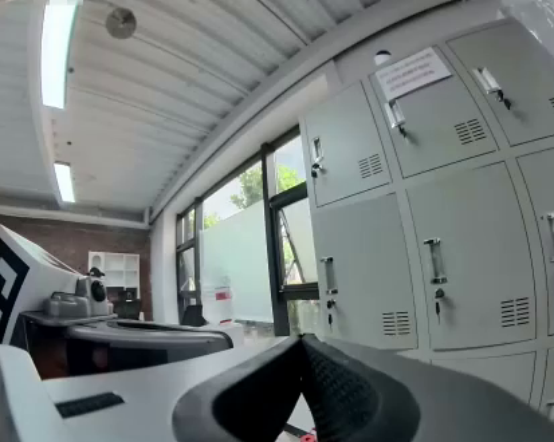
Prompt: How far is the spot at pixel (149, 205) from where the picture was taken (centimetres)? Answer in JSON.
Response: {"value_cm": 404.1}

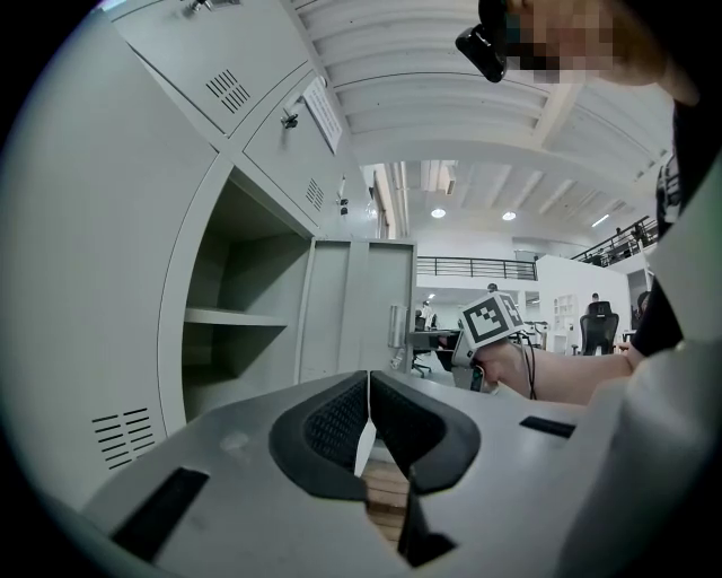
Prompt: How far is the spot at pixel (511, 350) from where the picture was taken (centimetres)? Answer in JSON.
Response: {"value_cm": 19.4}

